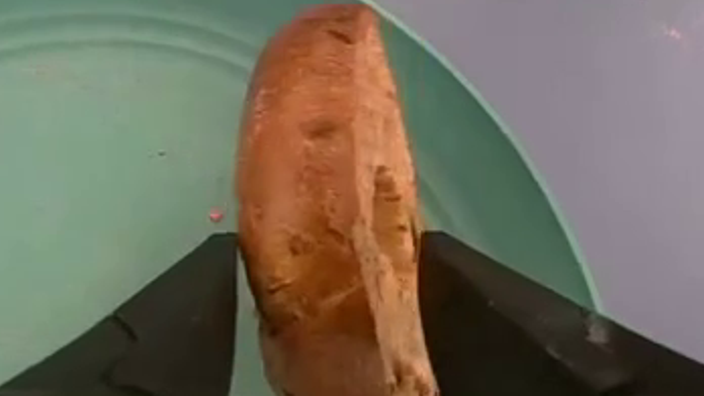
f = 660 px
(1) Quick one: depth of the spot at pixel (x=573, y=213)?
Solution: 24.4 centimetres
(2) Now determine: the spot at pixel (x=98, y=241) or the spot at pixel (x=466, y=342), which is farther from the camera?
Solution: the spot at pixel (x=98, y=241)
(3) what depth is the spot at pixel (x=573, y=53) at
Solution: 27.0 centimetres
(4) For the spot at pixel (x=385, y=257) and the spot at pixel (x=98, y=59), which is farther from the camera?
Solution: the spot at pixel (x=98, y=59)
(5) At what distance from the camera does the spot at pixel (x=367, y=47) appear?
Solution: 11.7 centimetres
